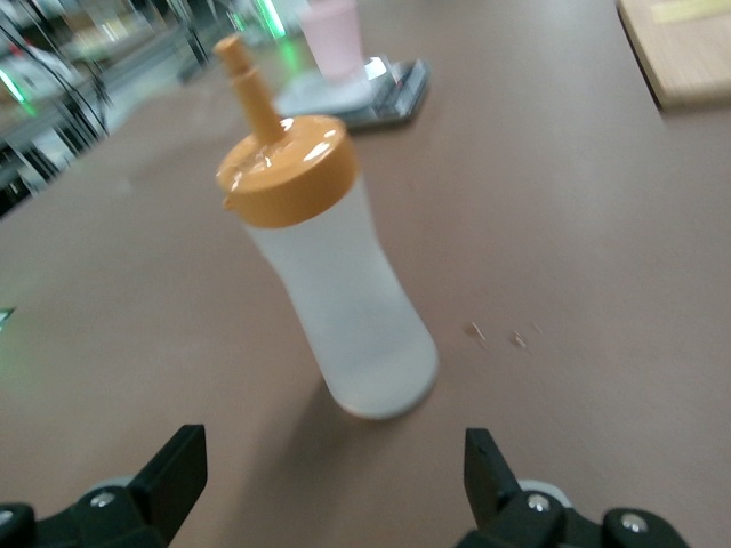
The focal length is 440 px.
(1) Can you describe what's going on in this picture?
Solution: A translucent white squeeze bottle with an orange cap and nozzle is on a brownish table, between two black gripper fingers at the bottom of the view. Behind it are a pink cup-like object on a dark-edged item and part of a wooden board. Cluttered equipment with green lights shows in the top left.
(2) how far is the bottle seen at column 343, row 298 in front of gripper along the direction its pointing
Answer in cm. Number only.
Solution: 0.6
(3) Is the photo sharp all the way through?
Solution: No, it looks soft and somewhat blurry, especially in the background.
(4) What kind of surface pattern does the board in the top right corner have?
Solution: Light wood grain
(5) Using the camera on my hand, how far up or down is the bottle seen at column 343, row 298 from where I point? Answer in cm.
Solution: 5.1 up
